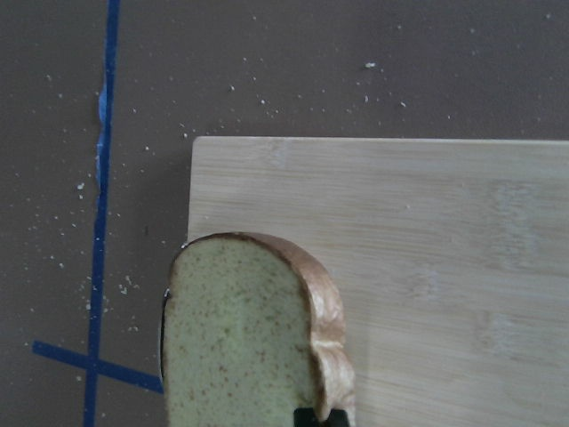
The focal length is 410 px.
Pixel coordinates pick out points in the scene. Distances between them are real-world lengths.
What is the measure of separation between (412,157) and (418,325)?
7.8 centimetres

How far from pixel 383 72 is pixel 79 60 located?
0.682 feet

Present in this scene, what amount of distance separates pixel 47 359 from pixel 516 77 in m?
0.34

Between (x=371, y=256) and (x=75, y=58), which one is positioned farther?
(x=75, y=58)

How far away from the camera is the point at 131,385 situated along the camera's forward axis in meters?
0.27

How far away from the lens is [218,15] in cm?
24.3

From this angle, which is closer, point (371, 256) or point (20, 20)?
point (371, 256)

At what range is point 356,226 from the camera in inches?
7.86

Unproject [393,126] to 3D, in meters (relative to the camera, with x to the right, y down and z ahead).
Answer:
(0.054, -0.043, 0.208)

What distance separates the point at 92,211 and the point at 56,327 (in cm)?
9.0

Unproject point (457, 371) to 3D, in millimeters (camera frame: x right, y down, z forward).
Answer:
(77, 72, 185)

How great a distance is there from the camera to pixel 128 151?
268 mm

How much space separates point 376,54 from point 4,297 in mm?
317

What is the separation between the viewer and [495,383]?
0.18 m

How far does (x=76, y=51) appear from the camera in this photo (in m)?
0.28

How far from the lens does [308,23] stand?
22.3 centimetres

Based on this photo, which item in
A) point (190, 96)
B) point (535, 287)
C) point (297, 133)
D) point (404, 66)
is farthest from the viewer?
point (190, 96)

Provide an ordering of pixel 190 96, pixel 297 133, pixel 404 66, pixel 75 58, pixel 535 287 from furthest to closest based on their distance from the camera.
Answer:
pixel 75 58 → pixel 190 96 → pixel 297 133 → pixel 404 66 → pixel 535 287

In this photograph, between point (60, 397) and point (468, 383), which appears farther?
point (60, 397)

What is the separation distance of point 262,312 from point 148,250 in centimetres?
13.1

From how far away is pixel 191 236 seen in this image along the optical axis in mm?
233

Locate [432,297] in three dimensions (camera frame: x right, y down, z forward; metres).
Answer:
(0.067, 0.039, 0.188)

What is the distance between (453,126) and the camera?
197 mm
